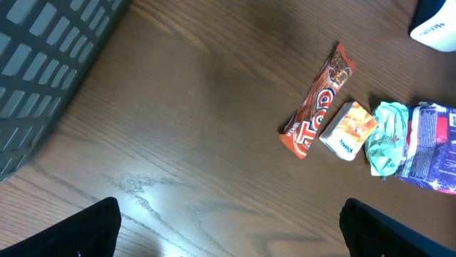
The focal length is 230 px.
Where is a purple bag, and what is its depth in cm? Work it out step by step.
Position in the image: (426, 170)
Opposite edges: (425, 188), (440, 106)
Apparent span = √((440 − 425)² + (188 − 106)²) = 83 px
Actual span ≈ 12.0 cm
Depth = focal length × actual span / apparent span = 230 × 12.0 / 83 = 33.3 cm
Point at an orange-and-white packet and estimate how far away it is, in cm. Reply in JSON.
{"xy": [298, 135], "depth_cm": 33.1}
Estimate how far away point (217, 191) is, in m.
0.337
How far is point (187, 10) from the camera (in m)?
0.332
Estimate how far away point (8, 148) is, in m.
0.224
